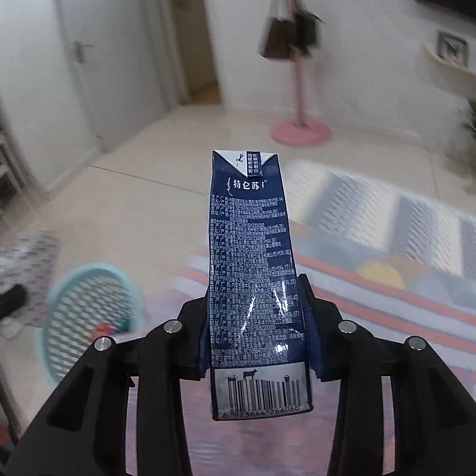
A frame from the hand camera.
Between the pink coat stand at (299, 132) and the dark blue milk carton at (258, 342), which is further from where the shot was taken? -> The pink coat stand
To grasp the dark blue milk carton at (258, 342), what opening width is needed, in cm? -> 3.6 centimeters
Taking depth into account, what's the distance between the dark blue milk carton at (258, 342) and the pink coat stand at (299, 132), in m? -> 1.386 meters
